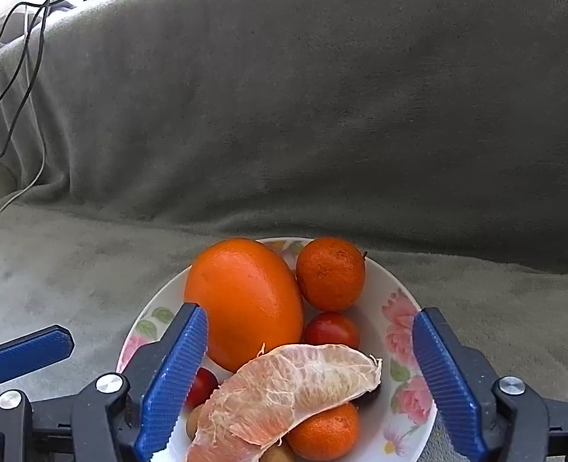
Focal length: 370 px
Operator: Report the depth value at the flowered white plate near [381, 281].
Robot: 20.5 cm
Operator: So how far away from us is the grey blanket near [364, 109] in this picture?
Robot: 20.2 cm
Operator: Kindly provide the distance between the flowered white plate near [381, 281] and the peeled pomelo segment near [275, 406].
Robot: 9.5 cm
Operator: does the mandarin near [331, 272] exceed 10 cm in distance from the camera
(yes/no)
Robot: Yes
Operator: Depth ordering question: the peeled pomelo segment near [275, 406] in front of the surface at [399, 177] relative to the camera? (yes/no)
Robot: Yes
